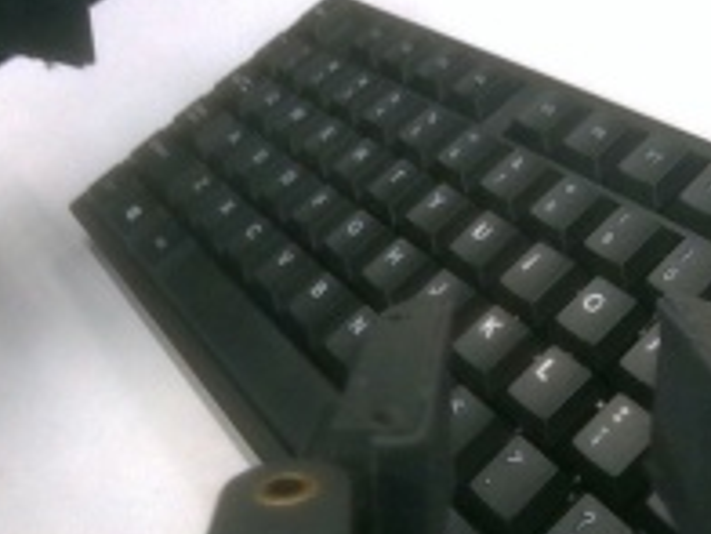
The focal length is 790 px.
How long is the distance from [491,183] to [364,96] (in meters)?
0.069

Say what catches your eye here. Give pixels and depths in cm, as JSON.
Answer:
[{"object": "keys", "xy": [444, 197], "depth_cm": 20.5}]

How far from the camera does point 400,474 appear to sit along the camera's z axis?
0.073 m

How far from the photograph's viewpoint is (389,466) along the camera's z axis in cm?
7.3

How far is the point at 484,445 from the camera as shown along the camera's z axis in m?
0.155

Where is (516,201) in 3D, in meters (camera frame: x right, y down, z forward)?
(0.041, -0.016, 0.194)

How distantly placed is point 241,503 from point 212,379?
144mm

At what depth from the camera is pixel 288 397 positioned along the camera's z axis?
18.9cm

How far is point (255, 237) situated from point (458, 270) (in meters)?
0.066

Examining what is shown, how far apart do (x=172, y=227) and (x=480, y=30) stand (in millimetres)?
132

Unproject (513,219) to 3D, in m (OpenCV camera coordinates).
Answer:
(0.040, -0.012, 0.194)

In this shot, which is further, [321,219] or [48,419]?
[48,419]

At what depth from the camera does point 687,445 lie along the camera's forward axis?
0.085 meters

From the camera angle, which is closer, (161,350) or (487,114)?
(487,114)

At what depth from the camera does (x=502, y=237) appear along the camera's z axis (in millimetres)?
187

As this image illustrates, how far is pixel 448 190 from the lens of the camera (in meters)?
0.206

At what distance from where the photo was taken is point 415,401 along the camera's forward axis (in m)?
0.080

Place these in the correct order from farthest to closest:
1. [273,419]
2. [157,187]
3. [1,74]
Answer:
[1,74], [157,187], [273,419]
